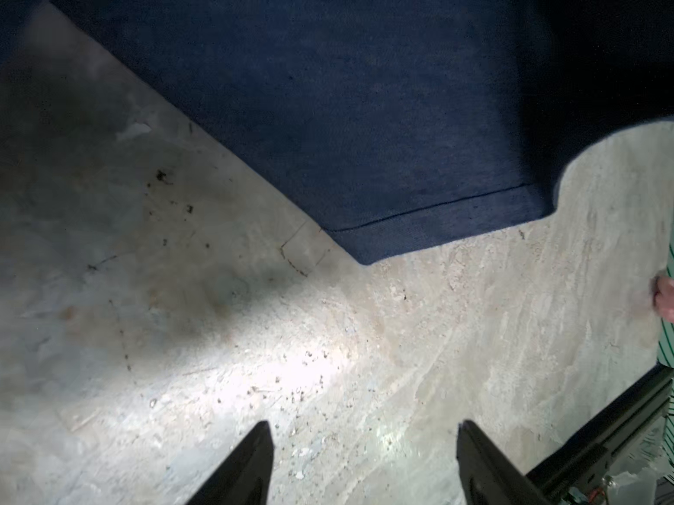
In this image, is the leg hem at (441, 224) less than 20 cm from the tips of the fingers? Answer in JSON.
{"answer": true}
